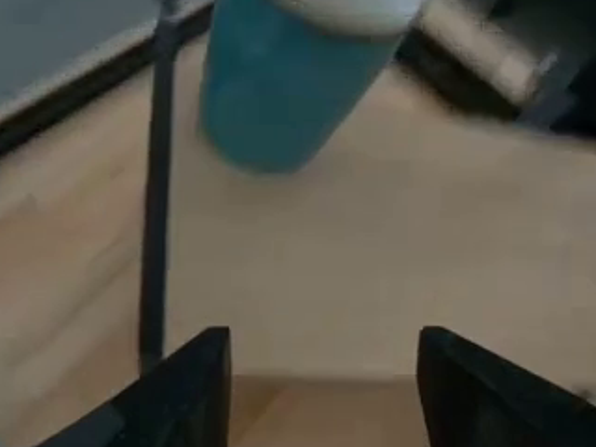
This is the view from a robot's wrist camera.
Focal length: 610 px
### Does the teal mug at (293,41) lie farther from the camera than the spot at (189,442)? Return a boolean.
True

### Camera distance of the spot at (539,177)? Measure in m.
I'd estimate 0.445 m.

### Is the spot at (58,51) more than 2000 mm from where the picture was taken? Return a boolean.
False

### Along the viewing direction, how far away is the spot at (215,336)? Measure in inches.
Around 3.9 in.

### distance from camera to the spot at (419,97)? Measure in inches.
Close to 26.8 in.

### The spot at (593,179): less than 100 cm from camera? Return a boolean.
True

